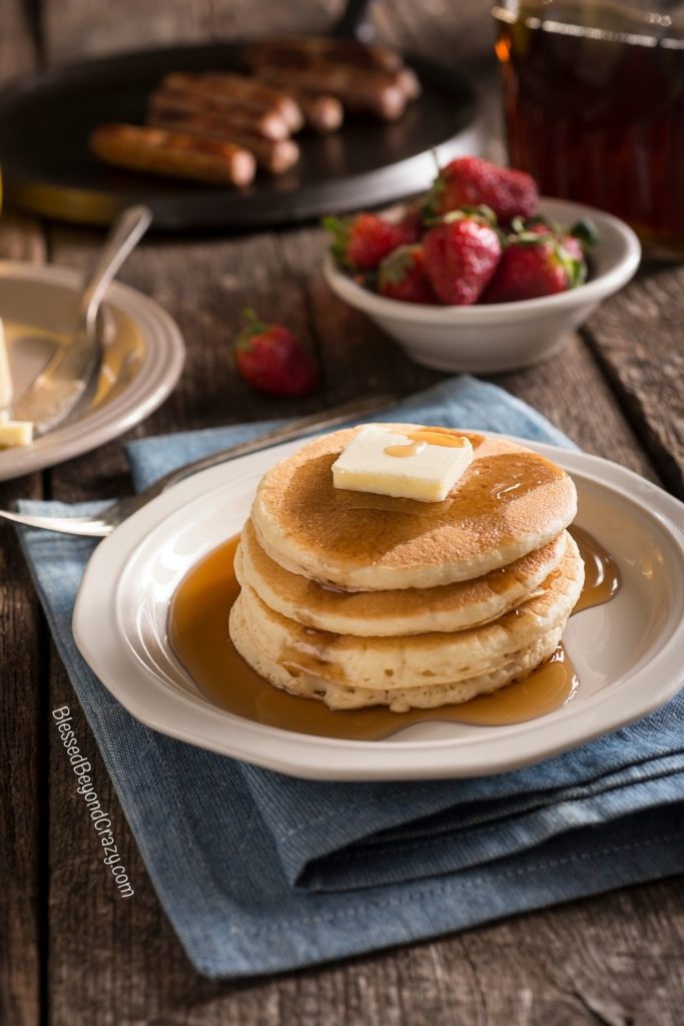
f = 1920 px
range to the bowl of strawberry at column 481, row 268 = 31.6in
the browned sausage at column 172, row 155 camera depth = 39.6in
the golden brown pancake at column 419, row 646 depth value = 23.6in
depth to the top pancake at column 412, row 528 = 24.1in
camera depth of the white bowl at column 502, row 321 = 31.5in
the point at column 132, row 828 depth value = 23.6in
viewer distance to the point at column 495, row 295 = 32.1in
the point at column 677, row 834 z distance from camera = 23.5in
